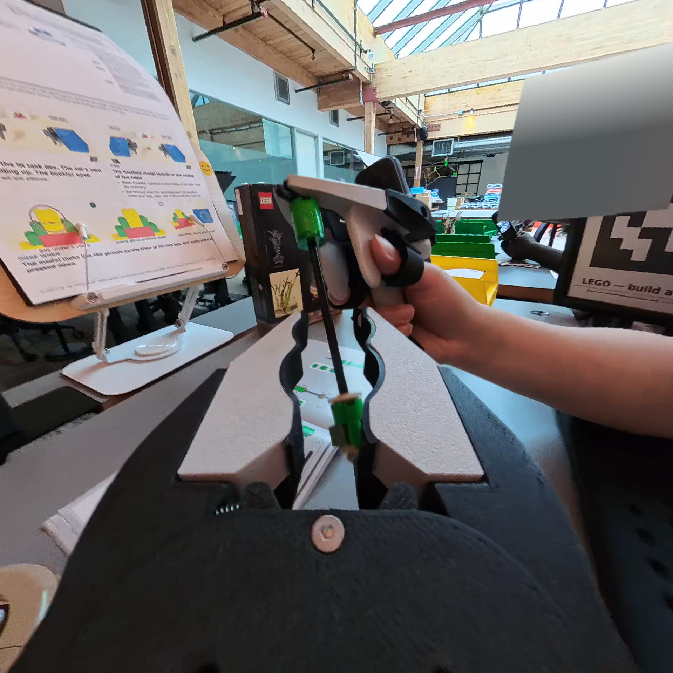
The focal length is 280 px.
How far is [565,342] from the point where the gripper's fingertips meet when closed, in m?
0.217

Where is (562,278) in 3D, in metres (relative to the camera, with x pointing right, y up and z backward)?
(0.493, 0.126, -0.616)

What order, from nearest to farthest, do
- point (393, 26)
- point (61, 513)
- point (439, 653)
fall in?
point (439, 653), point (61, 513), point (393, 26)

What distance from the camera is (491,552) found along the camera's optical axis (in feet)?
0.156

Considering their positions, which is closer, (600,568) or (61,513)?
(600,568)

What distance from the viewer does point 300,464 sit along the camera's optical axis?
0.862 feet

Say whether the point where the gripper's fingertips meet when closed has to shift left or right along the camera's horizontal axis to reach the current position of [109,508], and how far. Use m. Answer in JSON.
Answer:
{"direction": "left", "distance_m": 0.046}

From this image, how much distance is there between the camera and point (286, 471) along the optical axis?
0.074m

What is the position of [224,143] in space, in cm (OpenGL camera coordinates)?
(-184.0, 317.4, -465.3)

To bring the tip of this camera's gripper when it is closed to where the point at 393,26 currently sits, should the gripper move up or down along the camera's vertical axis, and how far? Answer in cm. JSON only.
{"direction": "up", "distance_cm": 546.8}

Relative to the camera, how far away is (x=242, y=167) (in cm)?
497.9

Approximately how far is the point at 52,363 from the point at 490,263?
260.6cm

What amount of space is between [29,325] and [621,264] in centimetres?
317.8

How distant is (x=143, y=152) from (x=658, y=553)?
67.2 centimetres

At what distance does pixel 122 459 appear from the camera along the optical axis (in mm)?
289

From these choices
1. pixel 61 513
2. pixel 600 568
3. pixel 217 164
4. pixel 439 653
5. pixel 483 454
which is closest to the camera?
pixel 439 653

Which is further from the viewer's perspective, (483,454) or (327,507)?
(327,507)

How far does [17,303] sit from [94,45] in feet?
1.337

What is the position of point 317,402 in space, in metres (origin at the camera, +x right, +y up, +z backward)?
(-0.024, -0.084, -0.361)

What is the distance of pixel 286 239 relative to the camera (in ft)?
1.672

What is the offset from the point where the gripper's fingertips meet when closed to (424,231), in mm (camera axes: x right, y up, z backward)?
(66, 63, -55)

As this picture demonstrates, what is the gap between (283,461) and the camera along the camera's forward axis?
2.81 inches

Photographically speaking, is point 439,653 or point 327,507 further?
point 327,507

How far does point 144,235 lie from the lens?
15.48 inches

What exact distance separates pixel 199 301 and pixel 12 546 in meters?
2.863

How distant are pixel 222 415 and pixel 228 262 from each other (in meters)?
0.473

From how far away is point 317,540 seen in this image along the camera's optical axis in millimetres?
51
